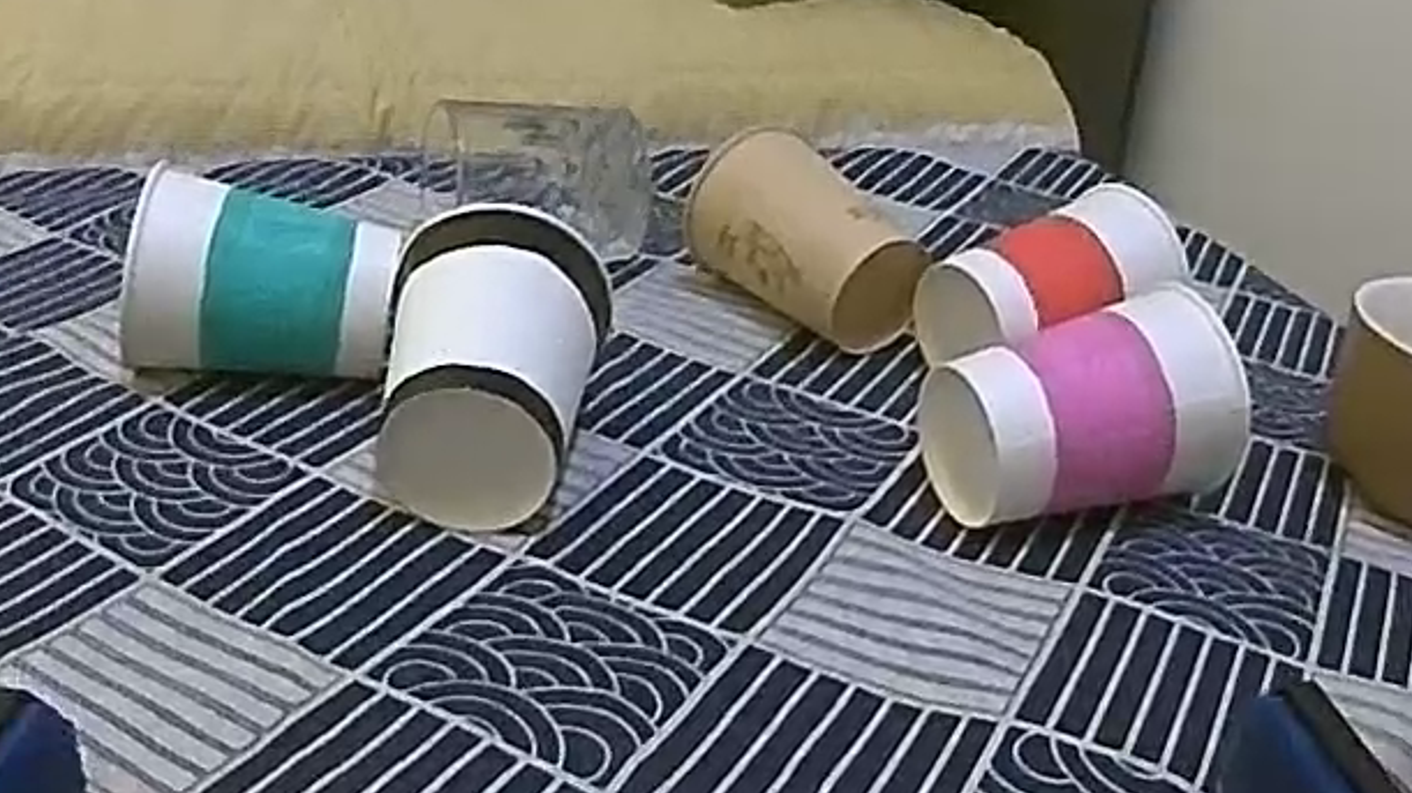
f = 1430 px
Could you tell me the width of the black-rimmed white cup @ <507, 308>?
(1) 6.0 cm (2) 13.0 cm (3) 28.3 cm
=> 1
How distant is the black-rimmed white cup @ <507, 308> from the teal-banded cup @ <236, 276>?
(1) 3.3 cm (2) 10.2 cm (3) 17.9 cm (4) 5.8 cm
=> 2
